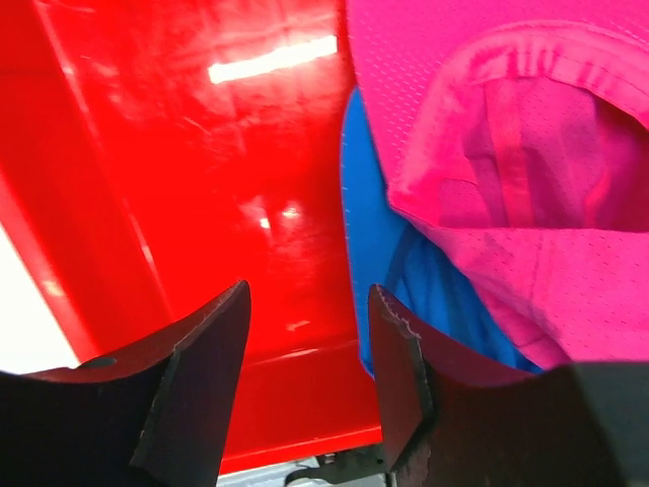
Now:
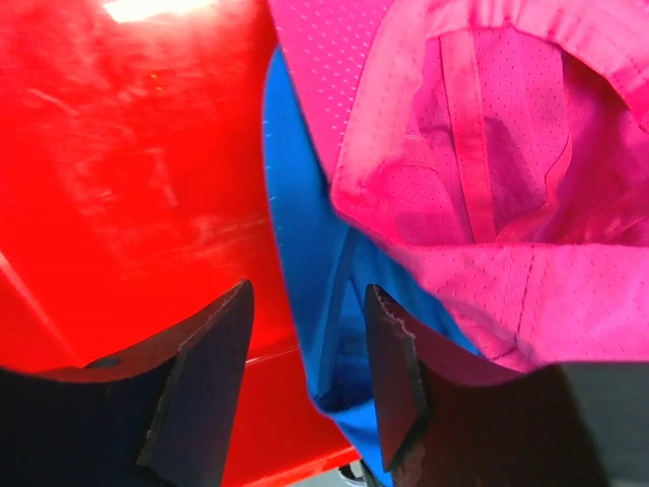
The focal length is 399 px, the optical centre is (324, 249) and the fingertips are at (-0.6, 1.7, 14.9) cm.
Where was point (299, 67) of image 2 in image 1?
[371, 100]
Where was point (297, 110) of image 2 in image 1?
[367, 131]
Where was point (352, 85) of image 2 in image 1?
[409, 115]
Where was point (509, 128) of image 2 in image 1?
[544, 156]
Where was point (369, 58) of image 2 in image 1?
[424, 96]
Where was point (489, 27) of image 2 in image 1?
[525, 76]
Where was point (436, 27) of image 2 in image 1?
[481, 77]
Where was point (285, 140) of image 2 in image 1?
[357, 157]
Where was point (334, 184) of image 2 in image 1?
[391, 186]
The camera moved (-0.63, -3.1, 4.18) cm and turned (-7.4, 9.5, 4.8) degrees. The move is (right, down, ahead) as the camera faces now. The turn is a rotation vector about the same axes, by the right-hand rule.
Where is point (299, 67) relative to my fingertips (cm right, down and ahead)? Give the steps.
Match in image 1: (371, 100)
Lens distortion: small
With the camera's turn undone = (371, 100) rotated by (7.4, -9.5, -4.8) degrees = (290, 38)
Disparity in y = 38 − 67 = -29 px
Pixels from centre = 38 − 249 = -211 px
Depth = (focal length × move down − pixels from centre × move ahead) / disparity = (399 × (-3.1) − (-211) × 4.18) / (-29) = (-1236.9 − (-881.98)) / (-29) = -354.92 / (-29) = 12.2 cm
Right of the camera = (x − centre x) × depth / focal length = (299 − 324) × 12.2 / 399 = -0.8 cm
Down from the camera = (y − centre y) × depth / focal length = (67 − 249) × 12.2 / 399 = -5.6 cm
Offset = (right, down, depth) − fingertips = (-0.8, -5.6, 12.2) − (-0.6, 1.7, 14.9) = (-0.2, -7.3, -2.7) cm
Is that point where the fingertips would close? no
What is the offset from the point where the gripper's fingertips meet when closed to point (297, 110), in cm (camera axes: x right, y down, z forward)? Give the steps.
Match in image 1: (367, 131)
Lens distortion: small
With the camera's turn undone = (367, 131) rotated by (7.4, -9.5, -4.8) degrees = (288, 72)
Disparity in y = 72 − 110 = -38 px
Pixels from centre = 72 − 249 = -177 px
Depth = (focal length × move down − pixels from centre × move ahead) / disparity = (399 × (-3.1) − (-177) × 4.18) / (-38) = (-1236.9 − (-739.86)) / (-38) = -497.04 / (-38) = 13.1 cm
Right of the camera = (x − centre x) × depth / focal length = (297 − 324) × 13.1 / 399 = -0.9 cm
Down from the camera = (y − centre y) × depth / focal length = (110 − 249) × 13.1 / 399 = -4.6 cm
Offset = (right, down, depth) − fingertips = (-0.9, -4.6, 13.1) − (-0.6, 1.7, 14.9) = (-0.3, -6.3, -1.8) cm
Is that point where the fingertips would close? no
